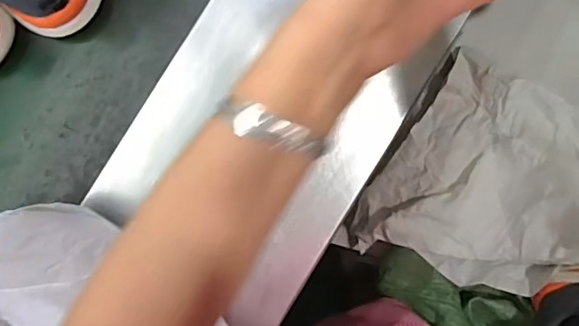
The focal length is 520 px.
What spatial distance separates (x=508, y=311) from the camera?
2.519ft

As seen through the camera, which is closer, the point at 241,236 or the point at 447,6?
the point at 241,236

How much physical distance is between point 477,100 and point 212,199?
540 mm

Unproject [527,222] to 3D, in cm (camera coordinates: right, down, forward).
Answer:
(30.5, 7.4, 67.1)

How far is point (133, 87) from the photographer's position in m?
0.550

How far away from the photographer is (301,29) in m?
0.241

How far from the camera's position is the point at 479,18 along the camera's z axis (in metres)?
0.687

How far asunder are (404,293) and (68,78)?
56.4cm

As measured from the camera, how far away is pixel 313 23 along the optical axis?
0.784 feet

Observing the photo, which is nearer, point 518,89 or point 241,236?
point 241,236

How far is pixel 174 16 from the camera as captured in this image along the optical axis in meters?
0.544

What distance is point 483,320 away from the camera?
2.609 feet

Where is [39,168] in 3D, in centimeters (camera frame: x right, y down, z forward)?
(-27.0, 0.4, 56.8)

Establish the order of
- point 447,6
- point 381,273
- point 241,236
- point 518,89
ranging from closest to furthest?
1. point 241,236
2. point 447,6
3. point 518,89
4. point 381,273

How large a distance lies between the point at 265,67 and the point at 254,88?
1.2 cm

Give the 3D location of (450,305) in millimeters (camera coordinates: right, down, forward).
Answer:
(234, 204, 773)

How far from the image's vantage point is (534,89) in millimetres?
649

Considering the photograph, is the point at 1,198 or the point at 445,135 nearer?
the point at 1,198

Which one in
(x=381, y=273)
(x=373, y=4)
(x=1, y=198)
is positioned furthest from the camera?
(x=381, y=273)

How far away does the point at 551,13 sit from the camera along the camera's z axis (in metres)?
0.686

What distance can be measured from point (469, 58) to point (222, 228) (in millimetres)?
536

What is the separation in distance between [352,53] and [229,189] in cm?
8.9

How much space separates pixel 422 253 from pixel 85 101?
49.7 cm
